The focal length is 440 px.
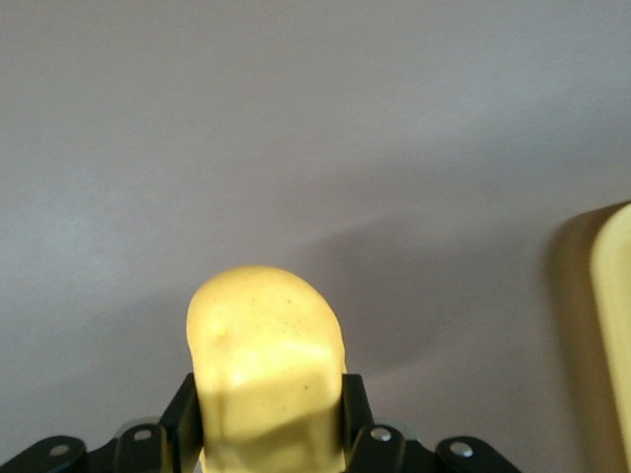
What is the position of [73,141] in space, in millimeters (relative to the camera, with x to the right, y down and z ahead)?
(-146, -58, 261)

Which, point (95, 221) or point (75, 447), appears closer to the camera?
point (75, 447)

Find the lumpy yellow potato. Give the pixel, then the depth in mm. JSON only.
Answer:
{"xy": [264, 381], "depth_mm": 134}

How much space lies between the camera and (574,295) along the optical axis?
285 millimetres

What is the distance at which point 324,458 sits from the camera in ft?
0.45

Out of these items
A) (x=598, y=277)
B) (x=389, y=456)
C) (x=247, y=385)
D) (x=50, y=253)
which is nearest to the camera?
(x=389, y=456)

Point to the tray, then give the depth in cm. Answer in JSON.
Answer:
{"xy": [630, 347], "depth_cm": 28.3}

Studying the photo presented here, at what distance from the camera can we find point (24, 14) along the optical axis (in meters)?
0.26

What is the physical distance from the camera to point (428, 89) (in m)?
0.27

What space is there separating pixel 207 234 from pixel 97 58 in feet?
0.41

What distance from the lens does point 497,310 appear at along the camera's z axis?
28.3cm

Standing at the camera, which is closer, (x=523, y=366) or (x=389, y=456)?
(x=389, y=456)

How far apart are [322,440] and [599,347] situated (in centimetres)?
23.5

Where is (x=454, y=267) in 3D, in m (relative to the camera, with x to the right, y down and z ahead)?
(0.087, 0.019, 0.279)

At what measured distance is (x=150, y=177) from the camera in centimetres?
26.5

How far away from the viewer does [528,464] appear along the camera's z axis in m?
0.29

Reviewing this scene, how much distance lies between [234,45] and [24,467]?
0.24 metres

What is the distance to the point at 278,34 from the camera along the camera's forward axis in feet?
0.87

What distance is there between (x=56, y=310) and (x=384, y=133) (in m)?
0.23
